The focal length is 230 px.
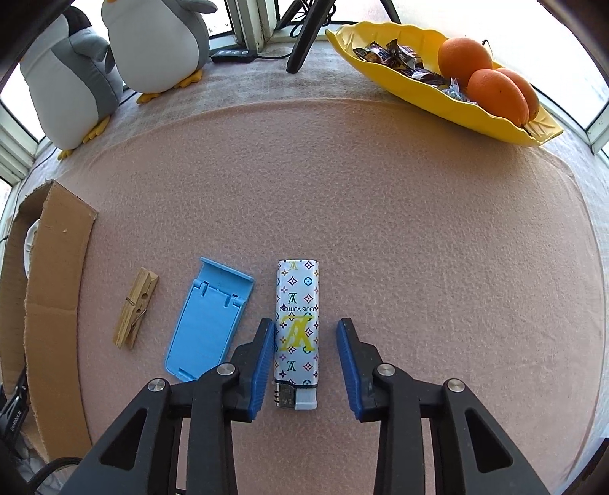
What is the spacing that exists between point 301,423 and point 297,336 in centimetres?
5.5

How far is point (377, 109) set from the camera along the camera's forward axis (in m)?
0.171

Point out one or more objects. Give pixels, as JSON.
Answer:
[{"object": "cardboard box", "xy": [53, 305]}]

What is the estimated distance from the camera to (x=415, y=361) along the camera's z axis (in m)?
0.119

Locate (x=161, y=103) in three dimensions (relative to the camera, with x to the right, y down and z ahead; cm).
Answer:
(-18.1, -20.3, 20.2)

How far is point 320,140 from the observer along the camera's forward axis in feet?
0.532

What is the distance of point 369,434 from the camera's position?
0.359 ft

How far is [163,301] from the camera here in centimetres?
13.5

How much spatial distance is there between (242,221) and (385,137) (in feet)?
0.426

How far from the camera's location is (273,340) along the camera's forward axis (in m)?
0.112

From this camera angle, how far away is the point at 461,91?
0.488 feet

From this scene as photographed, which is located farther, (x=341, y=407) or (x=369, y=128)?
(x=369, y=128)

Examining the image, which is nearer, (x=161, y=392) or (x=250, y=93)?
(x=161, y=392)

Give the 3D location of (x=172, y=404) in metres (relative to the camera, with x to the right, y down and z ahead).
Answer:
(-0.046, 0.048, 0.061)

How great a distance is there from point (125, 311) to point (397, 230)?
0.188m

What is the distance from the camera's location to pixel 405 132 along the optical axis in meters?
0.163

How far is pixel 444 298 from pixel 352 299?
0.060 meters

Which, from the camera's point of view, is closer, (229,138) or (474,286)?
(474,286)
